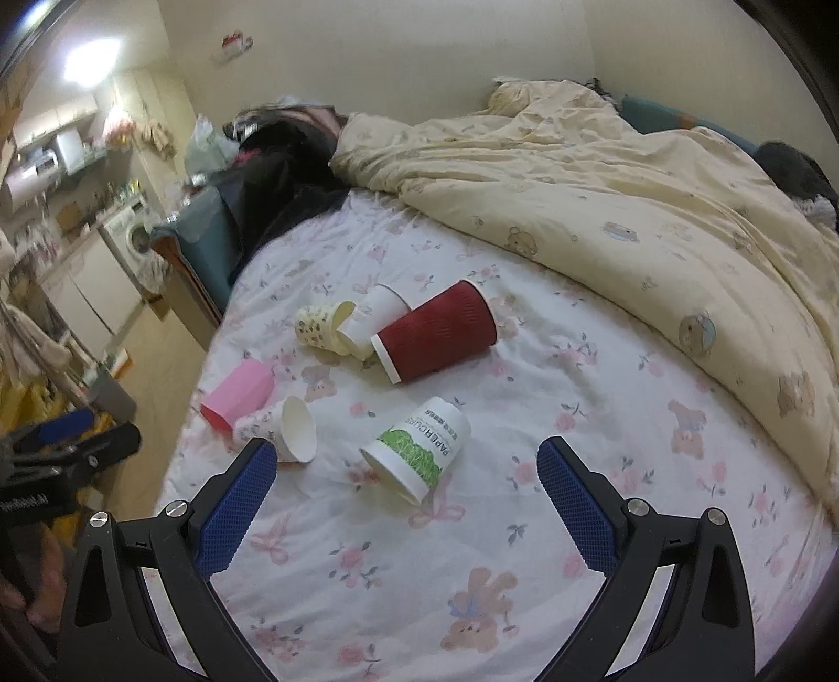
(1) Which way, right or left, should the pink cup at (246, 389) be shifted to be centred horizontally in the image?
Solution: right
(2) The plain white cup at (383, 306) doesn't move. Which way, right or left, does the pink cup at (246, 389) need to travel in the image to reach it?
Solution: right
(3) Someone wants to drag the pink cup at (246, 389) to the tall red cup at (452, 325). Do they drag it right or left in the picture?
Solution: right
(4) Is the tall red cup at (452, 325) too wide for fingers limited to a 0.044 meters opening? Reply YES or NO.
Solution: YES
